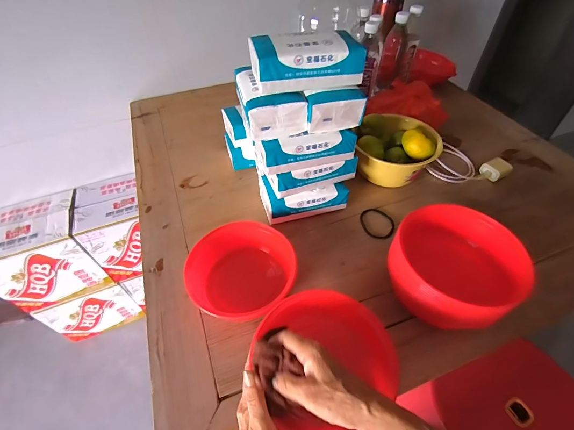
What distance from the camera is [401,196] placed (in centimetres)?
64.2

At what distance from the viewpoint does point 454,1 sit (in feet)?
4.23

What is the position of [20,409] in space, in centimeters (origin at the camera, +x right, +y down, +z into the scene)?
(-102.0, 74.6, 115.6)

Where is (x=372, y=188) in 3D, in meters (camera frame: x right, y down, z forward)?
(0.188, -0.058, 0.662)

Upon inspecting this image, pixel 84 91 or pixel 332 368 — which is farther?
pixel 84 91

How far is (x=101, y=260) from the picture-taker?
3.412ft

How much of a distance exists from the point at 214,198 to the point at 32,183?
844 millimetres

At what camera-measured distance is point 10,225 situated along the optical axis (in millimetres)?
960

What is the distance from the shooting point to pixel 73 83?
1.05 metres

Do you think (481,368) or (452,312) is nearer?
(452,312)

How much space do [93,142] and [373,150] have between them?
1.05 meters

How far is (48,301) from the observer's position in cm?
108.5

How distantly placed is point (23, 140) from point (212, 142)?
738 mm

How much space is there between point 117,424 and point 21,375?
0.48 m

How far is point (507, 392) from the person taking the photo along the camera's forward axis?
1.907 ft

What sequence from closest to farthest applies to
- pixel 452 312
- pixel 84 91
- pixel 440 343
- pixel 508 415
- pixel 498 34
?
pixel 452 312, pixel 440 343, pixel 508 415, pixel 84 91, pixel 498 34

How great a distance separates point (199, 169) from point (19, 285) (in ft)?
2.62

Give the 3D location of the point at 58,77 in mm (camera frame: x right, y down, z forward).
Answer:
(-775, -468, 1025)

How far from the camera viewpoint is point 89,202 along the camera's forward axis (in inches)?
39.68

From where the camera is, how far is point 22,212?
3.263 ft

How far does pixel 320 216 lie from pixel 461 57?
1278 millimetres

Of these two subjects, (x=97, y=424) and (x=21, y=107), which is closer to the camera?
(x=21, y=107)

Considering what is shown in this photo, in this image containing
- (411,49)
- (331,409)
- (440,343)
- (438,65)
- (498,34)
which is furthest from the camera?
(498,34)
